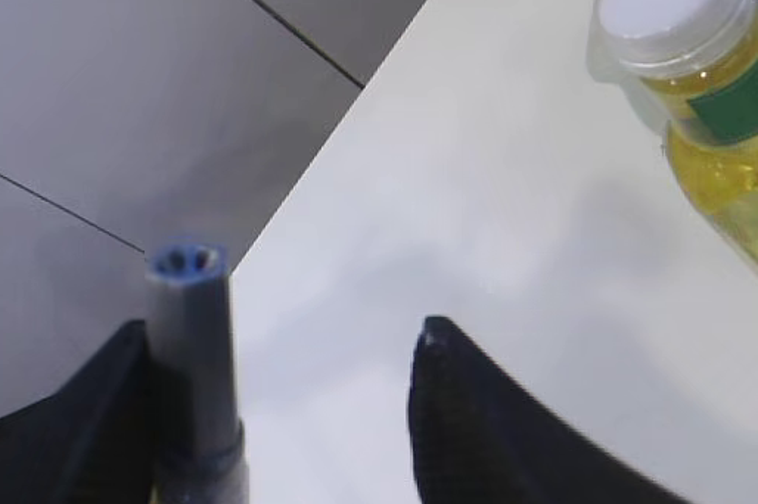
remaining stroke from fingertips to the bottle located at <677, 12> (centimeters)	11.2
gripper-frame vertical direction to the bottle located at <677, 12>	up
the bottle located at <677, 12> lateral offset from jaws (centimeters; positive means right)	+11.8
